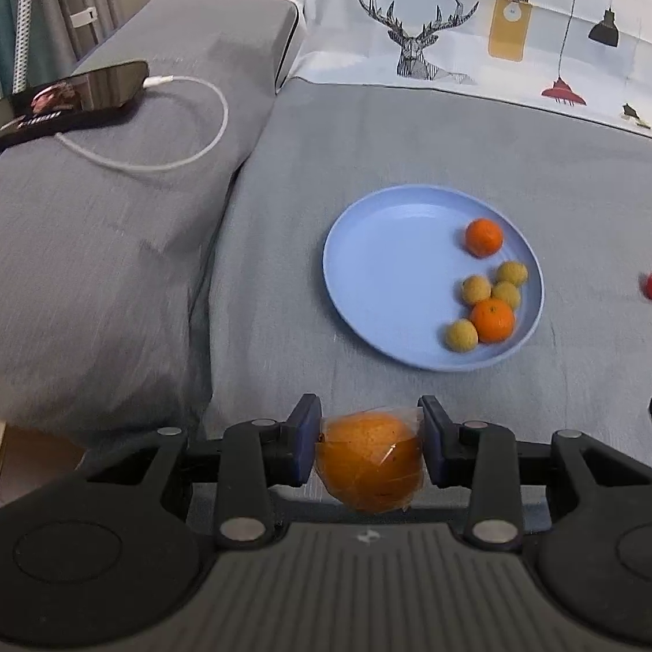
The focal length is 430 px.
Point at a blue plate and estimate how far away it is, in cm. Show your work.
Location: (398, 263)
Edges: (329, 234), (537, 321)
Size in pixels = √((537 - 329)² + (321 - 234)²) = 225 px
Real size ≈ 19.7 cm
Distance from the camera = focal length · real size / size in pixels = 430 · 19.7 / 225 = 37.6 cm
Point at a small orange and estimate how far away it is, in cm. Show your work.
Location: (494, 317)
Edges: (484, 300), (503, 340)
Size in pixels = √((503 - 484)² + (340 - 300)²) = 44 px
Real size ≈ 3.7 cm
Distance from the camera = focal length · real size / size in pixels = 430 · 3.7 / 44 = 36.2 cm
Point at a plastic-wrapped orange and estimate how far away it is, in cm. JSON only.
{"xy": [369, 455], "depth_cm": 12.4}
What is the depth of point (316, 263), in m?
0.38
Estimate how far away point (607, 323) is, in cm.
37.8
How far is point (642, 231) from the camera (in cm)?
45.4
